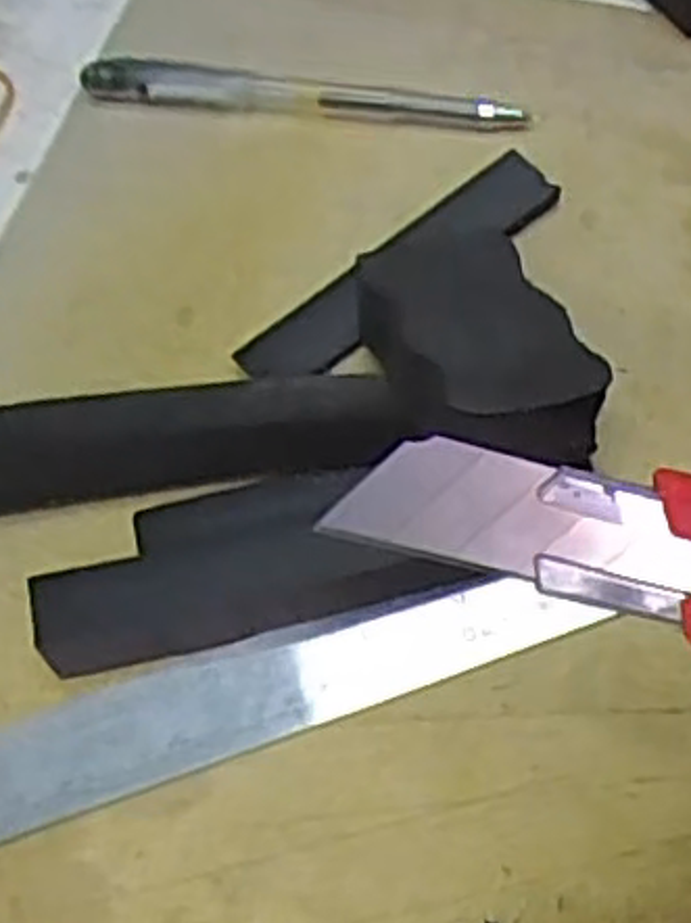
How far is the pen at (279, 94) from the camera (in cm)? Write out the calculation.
Opposite edges: (80, 78), (531, 118)
Physical size parallel to the image plane ≈ 14.5 cm
Size in pixels = √((531 − 80)² + (118 − 78)²) = 453 px
Focal length ≈ 1220 px
Depth = focal length × physical size / size in pixels = 1220 × 14.5 / 453 = 39.1 cm
